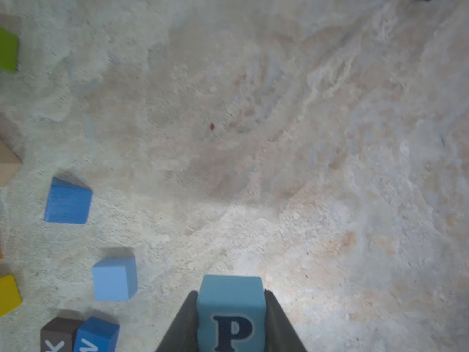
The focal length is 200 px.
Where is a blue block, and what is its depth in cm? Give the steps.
Pixel: (232, 302)
Edge pixels: (197, 313), (265, 313)
Size in pixels = 265 - 197 = 68 px
Actual size ~ 2.6 cm
Depth = focal length * actual size / size in pixels = 200 * 2.6 / 68 = 7.6 cm
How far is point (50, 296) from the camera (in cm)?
18.3
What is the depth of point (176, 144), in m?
0.163
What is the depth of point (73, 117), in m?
0.167
